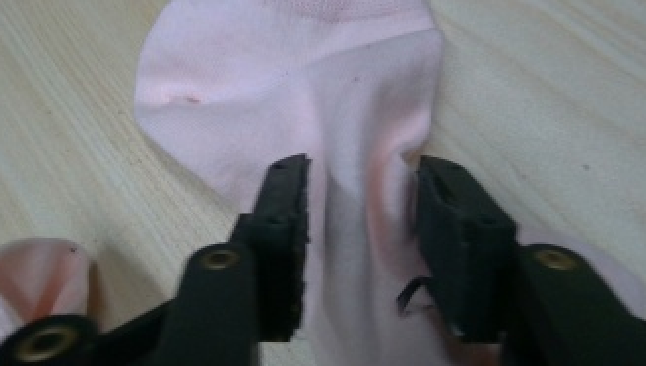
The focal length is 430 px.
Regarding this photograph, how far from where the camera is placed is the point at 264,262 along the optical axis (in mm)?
74

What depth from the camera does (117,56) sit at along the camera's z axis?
0.15 m

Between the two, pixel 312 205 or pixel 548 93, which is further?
pixel 548 93

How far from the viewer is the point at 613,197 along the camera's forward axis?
0.365 feet

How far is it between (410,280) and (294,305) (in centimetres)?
2.9

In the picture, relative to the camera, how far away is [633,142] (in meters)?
0.11

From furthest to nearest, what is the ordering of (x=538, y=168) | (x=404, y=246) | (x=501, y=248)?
(x=538, y=168) → (x=404, y=246) → (x=501, y=248)

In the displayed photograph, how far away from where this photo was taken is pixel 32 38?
15.9 cm

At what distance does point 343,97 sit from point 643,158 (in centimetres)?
8.1

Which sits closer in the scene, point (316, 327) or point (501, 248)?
point (501, 248)

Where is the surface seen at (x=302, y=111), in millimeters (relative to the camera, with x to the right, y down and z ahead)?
(-5, -19, 114)

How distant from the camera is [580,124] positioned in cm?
11.6

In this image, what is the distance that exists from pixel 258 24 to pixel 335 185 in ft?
0.21

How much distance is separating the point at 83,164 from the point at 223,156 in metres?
0.07

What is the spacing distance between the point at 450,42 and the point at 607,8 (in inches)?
1.78

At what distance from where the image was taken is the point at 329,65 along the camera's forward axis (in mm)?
122

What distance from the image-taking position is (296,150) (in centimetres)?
10.0

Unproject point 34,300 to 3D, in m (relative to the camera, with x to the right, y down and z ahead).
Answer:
(-0.071, 0.029, 0.107)

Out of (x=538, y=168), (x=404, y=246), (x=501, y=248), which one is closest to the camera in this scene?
(x=501, y=248)

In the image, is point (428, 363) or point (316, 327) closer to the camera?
point (428, 363)

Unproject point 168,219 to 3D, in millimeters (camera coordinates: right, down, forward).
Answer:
(-48, 11, 134)

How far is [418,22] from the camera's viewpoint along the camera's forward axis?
127 millimetres

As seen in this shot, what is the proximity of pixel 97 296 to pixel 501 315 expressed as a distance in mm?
118
